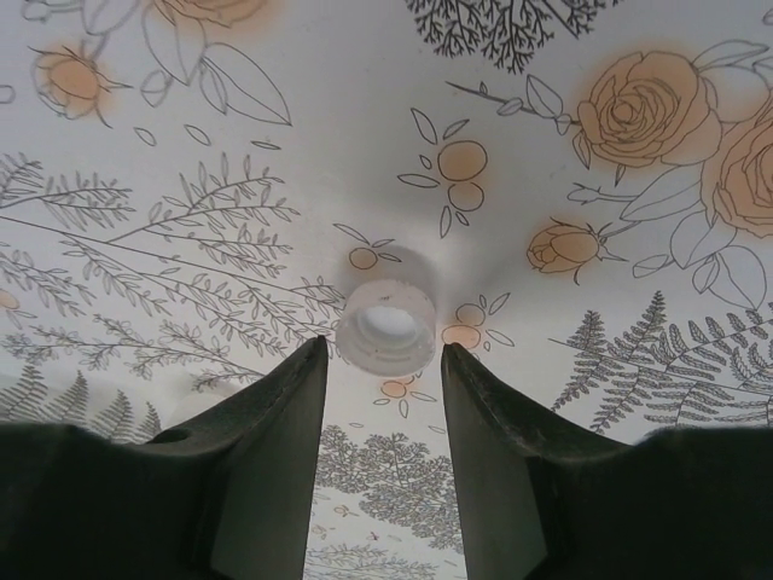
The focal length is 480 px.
* **width of the small white bottle cap at x=384, y=332:** 30 millimeters.
* **distance camera to the small white bottle cap at x=384, y=332:** 147 millimeters.
